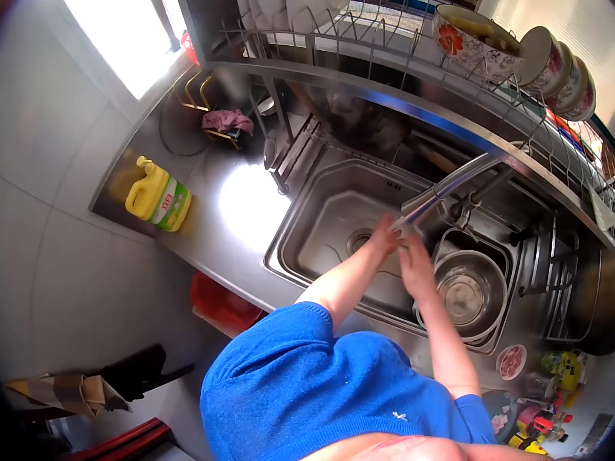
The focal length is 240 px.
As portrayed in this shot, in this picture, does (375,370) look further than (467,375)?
No

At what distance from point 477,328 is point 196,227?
91.4 cm

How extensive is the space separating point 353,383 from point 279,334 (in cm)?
9.9

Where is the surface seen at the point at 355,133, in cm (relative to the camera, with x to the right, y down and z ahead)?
(10.1, -20.5, 46.4)

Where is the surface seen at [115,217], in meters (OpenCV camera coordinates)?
(-0.572, -0.028, 0.527)

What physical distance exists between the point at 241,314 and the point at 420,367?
2.114 ft

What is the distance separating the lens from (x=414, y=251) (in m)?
0.46

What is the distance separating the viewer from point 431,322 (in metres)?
0.38

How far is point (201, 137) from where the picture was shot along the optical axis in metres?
0.65

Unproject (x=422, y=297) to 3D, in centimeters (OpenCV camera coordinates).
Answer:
(21.9, 13.1, 40.4)

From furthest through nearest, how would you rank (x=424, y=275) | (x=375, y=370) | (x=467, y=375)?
(x=424, y=275) → (x=467, y=375) → (x=375, y=370)

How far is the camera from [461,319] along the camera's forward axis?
1.992 feet

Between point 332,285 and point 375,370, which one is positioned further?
point 332,285

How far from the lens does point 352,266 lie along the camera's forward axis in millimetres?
462

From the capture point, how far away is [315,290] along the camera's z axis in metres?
0.42

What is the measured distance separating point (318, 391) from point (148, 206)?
1.842 feet

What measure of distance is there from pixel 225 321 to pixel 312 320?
670 mm

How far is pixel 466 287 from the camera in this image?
0.63 m

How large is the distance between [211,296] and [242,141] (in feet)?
1.86

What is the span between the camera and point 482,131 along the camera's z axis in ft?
0.51

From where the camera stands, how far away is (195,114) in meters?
0.58

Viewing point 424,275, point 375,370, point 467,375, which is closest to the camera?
point 375,370
